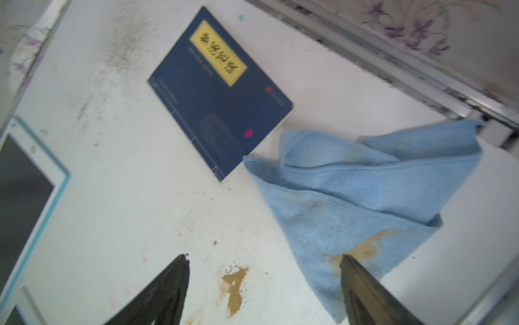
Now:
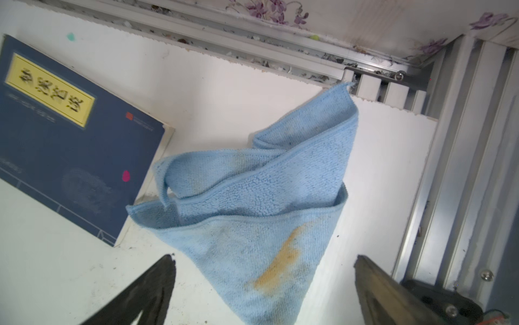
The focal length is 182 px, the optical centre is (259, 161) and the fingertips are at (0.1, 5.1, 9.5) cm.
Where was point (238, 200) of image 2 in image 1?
[340, 185]
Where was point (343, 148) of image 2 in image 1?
[456, 179]
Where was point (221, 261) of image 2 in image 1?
[307, 228]
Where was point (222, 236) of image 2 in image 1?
[314, 209]
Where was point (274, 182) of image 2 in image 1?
[383, 182]
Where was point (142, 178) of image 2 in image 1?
[260, 139]
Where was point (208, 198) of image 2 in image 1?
[314, 174]
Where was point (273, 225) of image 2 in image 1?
[369, 218]
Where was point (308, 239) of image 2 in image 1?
[391, 244]
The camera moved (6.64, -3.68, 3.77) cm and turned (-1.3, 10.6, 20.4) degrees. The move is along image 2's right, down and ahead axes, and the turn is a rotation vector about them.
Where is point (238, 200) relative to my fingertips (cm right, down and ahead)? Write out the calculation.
In image 1: (340, 185)
Lens distortion: small
Without the rotation = (340, 185) rotated by (1.3, -10.6, -20.4) degrees = (305, 157)
Parallax in x = 305 - 238 = 67 px
Pixels from centre = 305 - 259 = 46 px
Depth = (focal length · move right - pixels from centre · move ahead) / parallax = (182 · 6.64 - 46 · 3.77) / 67 = (1208.48 - 173.42) / 67 = 1035.06 / 67 = 15.4 cm
Right of the camera ≈ -1.8 cm
Down from the camera ≈ 3.1 cm
Offset = (right, down, depth) - fingertips = (-1.8, 3.1, 15.4) - (0.1, 5.1, 9.5) = (-1.9, -2.0, 5.9) cm
Between the fingers? no
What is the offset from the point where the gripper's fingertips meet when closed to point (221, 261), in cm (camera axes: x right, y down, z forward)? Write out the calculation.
In image 1: (307, 228)
Lens distortion: small
Without the rotation = (307, 228) rotated by (1.3, -10.6, -20.4) degrees = (291, 207)
Parallax in x = 291 - 221 = 70 px
Pixels from centre = 291 - 259 = 32 px
Depth = (focal length · move right - pixels from centre · move ahead) / parallax = (182 · 6.64 - 32 · 3.77) / 70 = (1208.48 - 120.64) / 70 = 1087.84 / 70 = 15.5 cm
Right of the camera ≈ -3.3 cm
Down from the camera ≈ 7.9 cm
Offset = (right, down, depth) - fingertips = (-3.3, 7.9, 15.5) - (0.1, 5.1, 9.5) = (-3.4, 2.8, 6.0) cm
Between the fingers? no
